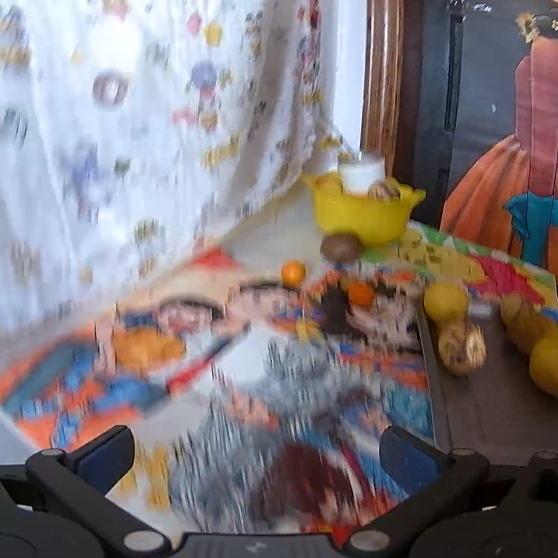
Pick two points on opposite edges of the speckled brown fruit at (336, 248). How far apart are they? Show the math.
Real size ≈ 6.6 cm
Endpoints: (320, 248), (363, 248)
Apparent size = 363 − 320 = 43 px
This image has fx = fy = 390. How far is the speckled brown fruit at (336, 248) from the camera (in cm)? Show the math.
Distance from the camera = focal length × real size ÷ apparent size = 390 × 6.6 ÷ 43 = 59.9 cm
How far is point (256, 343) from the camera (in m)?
0.376
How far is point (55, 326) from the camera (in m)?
0.358
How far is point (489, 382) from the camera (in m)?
0.341
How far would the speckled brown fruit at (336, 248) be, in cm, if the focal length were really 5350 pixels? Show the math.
Distance from the camera = focal length × real size ÷ apparent size = 5350 × 6.6 ÷ 43 = 821.2 cm
